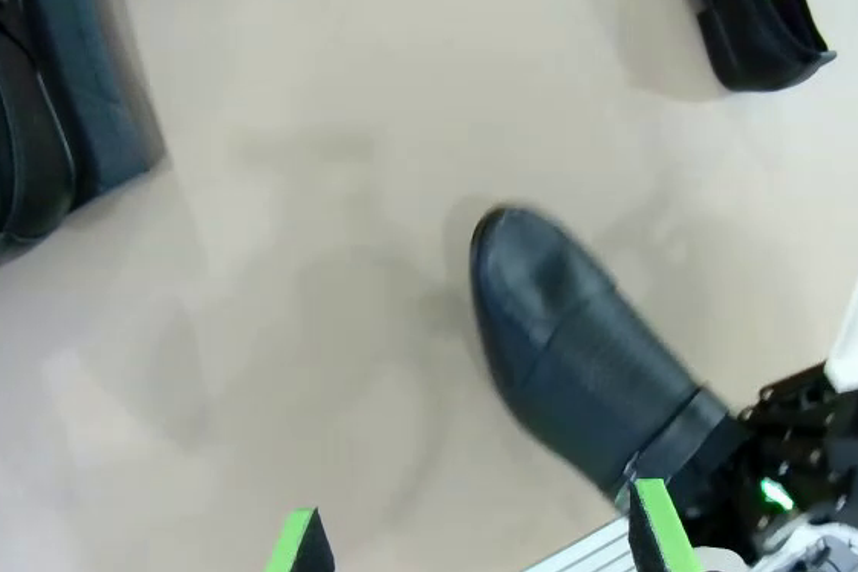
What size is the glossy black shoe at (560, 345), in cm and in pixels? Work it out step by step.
Physical span: about 19.6 cm
Opposite edges: (471, 244), (699, 502)
Span in the image = sqrt((699 - 471)^2 + (502 - 244)^2) = 344 px
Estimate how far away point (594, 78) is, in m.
0.360
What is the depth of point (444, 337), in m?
0.369
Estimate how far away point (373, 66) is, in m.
0.313
